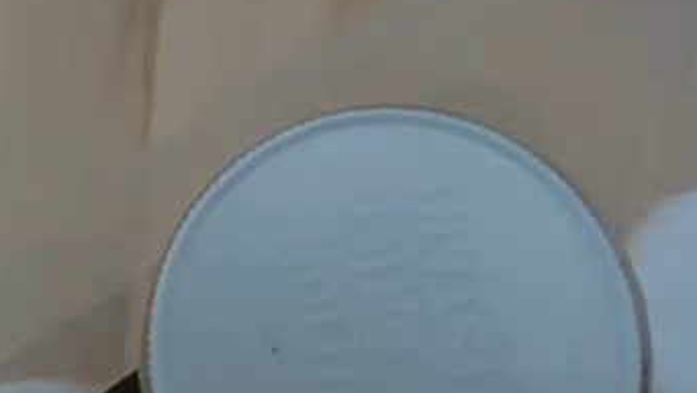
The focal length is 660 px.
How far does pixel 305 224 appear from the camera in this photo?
2.46 inches

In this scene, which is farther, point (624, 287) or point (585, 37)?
point (585, 37)

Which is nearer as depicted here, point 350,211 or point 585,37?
point 350,211

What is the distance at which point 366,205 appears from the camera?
0.064 m

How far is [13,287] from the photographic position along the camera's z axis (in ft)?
0.563

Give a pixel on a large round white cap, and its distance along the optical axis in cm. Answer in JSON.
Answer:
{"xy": [395, 355], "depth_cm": 5.9}

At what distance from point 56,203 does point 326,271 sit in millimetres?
141

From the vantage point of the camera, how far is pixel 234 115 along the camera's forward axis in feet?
0.624

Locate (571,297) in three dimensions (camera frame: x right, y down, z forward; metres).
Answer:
(0.020, 0.009, 0.062)

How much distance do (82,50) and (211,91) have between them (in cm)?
3.9

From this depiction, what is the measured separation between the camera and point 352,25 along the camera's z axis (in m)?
0.201

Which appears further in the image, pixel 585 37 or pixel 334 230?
pixel 585 37

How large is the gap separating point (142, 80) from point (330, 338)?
0.489 ft

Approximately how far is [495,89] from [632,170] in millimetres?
47

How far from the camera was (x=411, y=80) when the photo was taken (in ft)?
0.656

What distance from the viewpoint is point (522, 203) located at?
6.5cm

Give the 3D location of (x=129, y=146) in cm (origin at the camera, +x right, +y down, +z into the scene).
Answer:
(-6.2, -1.4, 18.4)

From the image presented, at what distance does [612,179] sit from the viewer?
0.203 m
